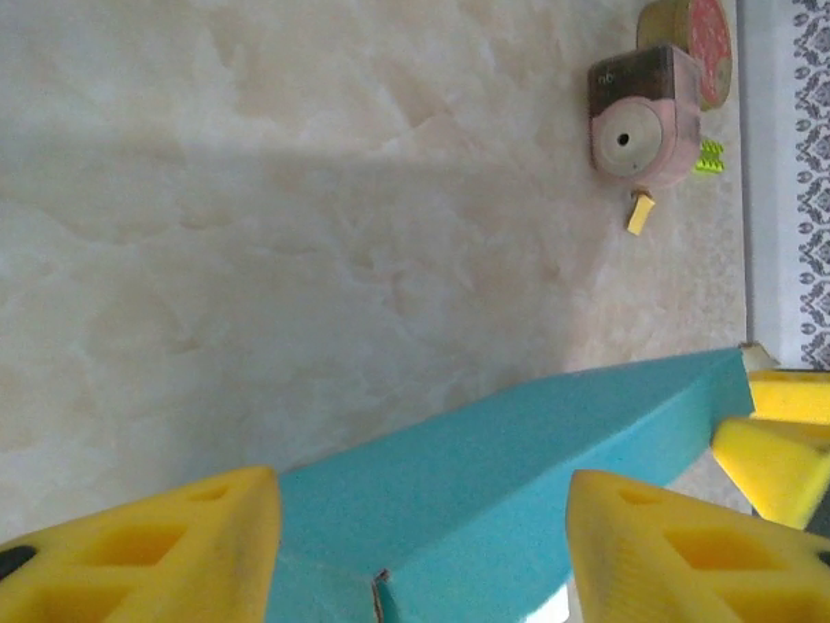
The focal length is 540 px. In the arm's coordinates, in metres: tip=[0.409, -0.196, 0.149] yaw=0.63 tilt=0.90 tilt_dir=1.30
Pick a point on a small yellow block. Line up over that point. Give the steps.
Small yellow block: at (645, 203)
Where the gripper would land: (158, 409)
Gap right in the picture ≈ 0.346 m
Gap up in the picture ≈ 0.125 m
Picture right, in the arm's axes = (cos(yaw), sin(yaw)) = (cos(0.63), sin(0.63)) = (0.808, 0.589)
Picture up, in the arm's axes = (-sin(yaw), cos(yaw)) = (-0.589, 0.808)
Move = gap right × picture right + gap up × picture up = 0.346 × (0.808, 0.589) + 0.125 × (-0.589, 0.808) = (0.206, 0.305) m
Target = tip + move = (0.409, -0.196) + (0.206, 0.305) = (0.615, 0.109) m
Distance to move = √(0.206² + 0.305²) = 0.368 m
Lined up before the move (within 0.02 m)? 0.368 ≥ 0.02, so no
